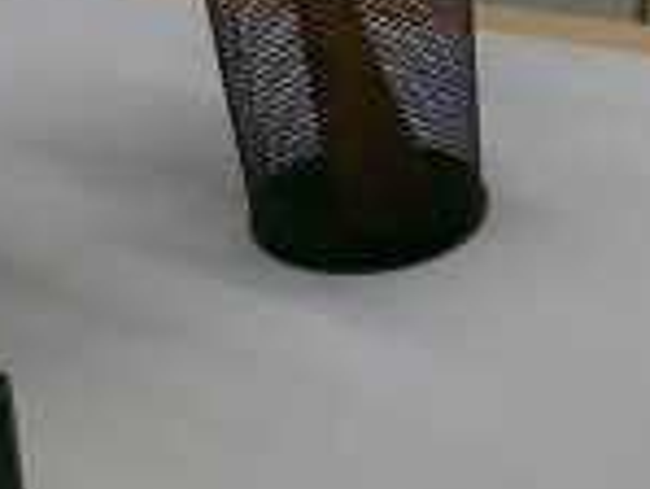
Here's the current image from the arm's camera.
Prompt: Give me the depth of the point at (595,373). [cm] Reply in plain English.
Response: The estimated depth of the point at (595,373) from the camera is 24.7 centimetres.

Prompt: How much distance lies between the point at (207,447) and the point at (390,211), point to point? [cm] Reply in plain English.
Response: The point at (390,211) lies at a distance from the point at (207,447) of about 9.7 centimetres.

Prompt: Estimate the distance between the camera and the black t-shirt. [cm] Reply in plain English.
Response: I don't see the black t-shirt anywhere in the frame.

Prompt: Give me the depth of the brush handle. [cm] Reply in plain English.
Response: From the lens, the brush handle is about 28.3 centimetres away.

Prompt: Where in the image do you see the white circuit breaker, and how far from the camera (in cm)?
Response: No white circuit breaker in view, so I can't say.

